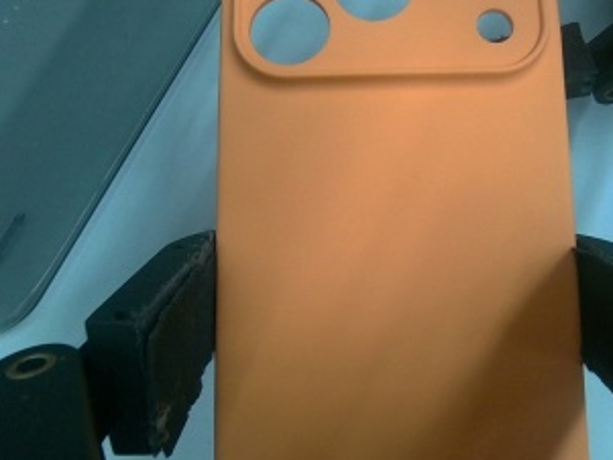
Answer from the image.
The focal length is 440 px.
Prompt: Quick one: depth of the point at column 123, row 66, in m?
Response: 0.167 m

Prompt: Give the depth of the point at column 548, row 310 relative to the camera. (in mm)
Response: 78 mm

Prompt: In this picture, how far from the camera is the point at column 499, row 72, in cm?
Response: 8.0 cm

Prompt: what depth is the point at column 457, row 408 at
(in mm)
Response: 79 mm

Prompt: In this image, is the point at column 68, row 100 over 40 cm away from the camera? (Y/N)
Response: N

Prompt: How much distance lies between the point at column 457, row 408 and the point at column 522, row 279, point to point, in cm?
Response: 2.7 cm

